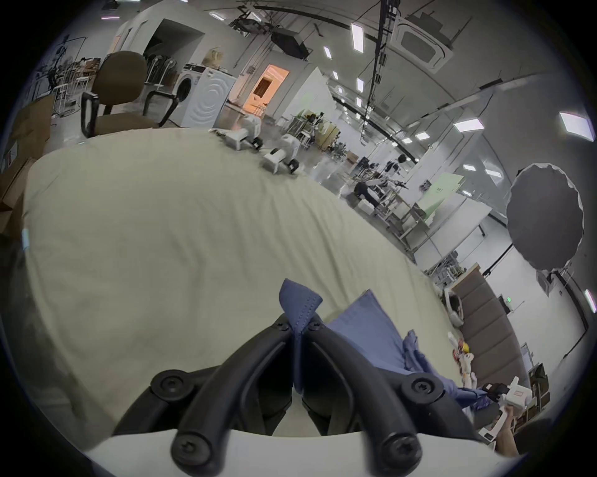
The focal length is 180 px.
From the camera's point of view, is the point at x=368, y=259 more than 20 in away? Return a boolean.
true

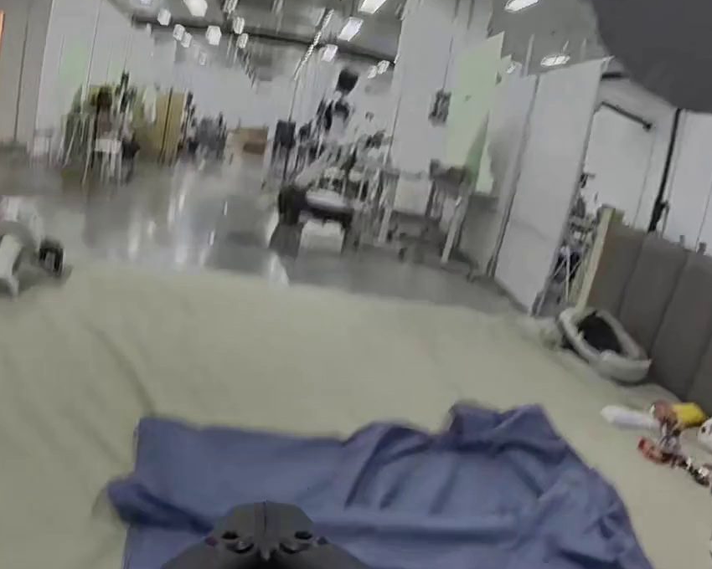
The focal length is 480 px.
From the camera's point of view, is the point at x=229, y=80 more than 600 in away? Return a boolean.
false

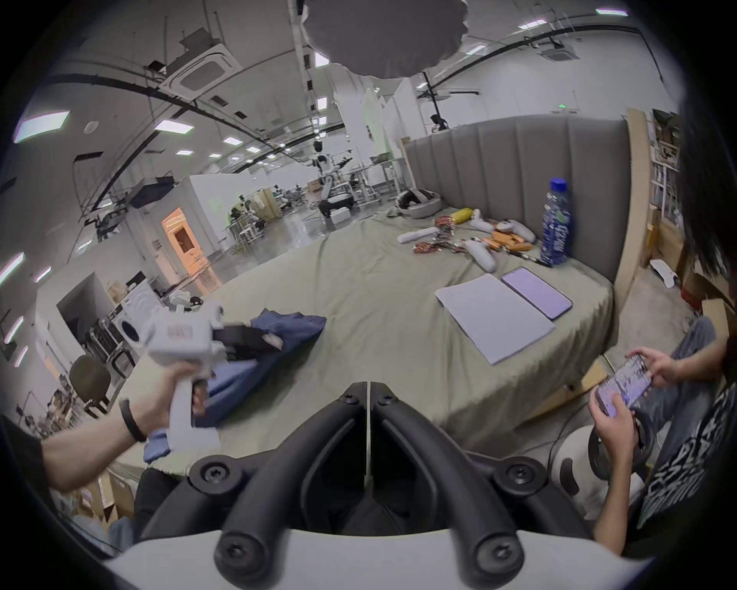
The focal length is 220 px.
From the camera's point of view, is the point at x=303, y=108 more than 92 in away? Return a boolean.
true

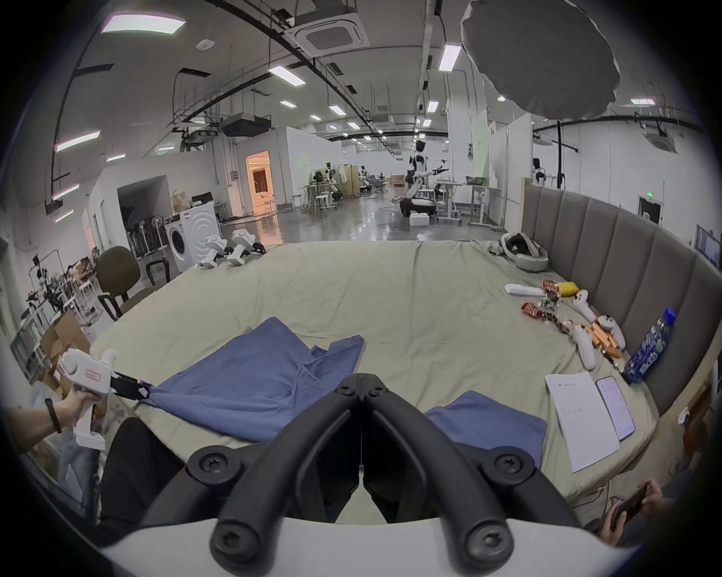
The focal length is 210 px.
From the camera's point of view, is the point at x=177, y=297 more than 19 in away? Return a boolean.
true

